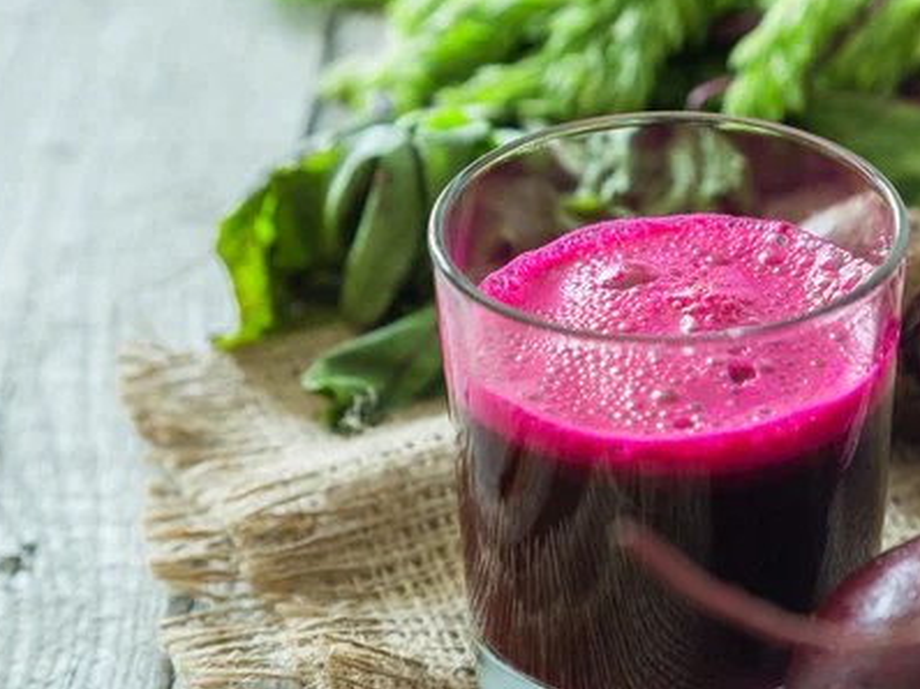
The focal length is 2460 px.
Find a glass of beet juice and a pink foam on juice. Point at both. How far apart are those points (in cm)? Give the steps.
Glass of beet juice: at (662, 424), depth ≈ 39.5 cm
Pink foam on juice: at (678, 373), depth ≈ 39.4 cm
Offset in the image plane ≈ 0.9 cm
Depth offset = 39.5 - 39.4 = 0.1 cm
Distance = √(offset in the image plane² + depth offset²) = √(0.9² + 0.1²) = 0.9 cm
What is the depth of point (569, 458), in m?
0.40
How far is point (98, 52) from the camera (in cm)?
74.7
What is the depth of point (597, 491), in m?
0.40
